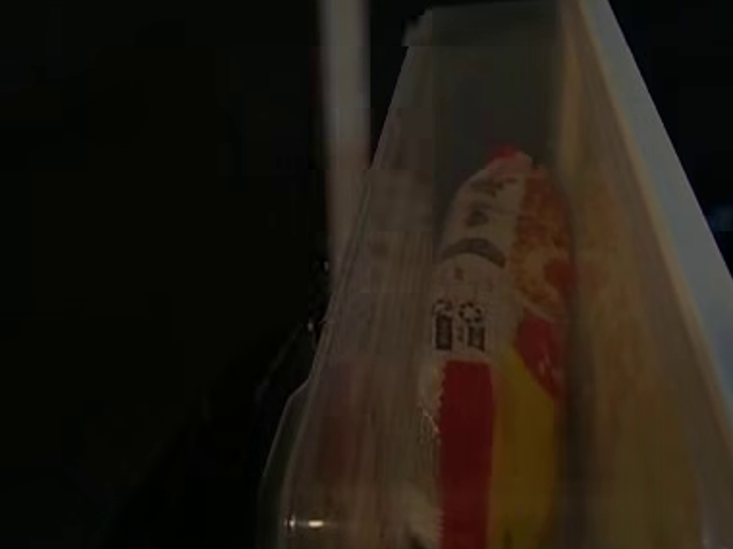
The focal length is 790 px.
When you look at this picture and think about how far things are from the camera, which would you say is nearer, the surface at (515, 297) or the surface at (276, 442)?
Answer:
the surface at (276, 442)
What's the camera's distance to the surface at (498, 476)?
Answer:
roughly 91 millimetres
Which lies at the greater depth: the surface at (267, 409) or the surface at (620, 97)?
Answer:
the surface at (620, 97)
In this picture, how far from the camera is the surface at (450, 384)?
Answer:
roughly 103 millimetres
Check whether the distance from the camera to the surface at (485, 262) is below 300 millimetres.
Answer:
yep
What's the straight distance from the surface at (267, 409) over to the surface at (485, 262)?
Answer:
roughly 58 millimetres
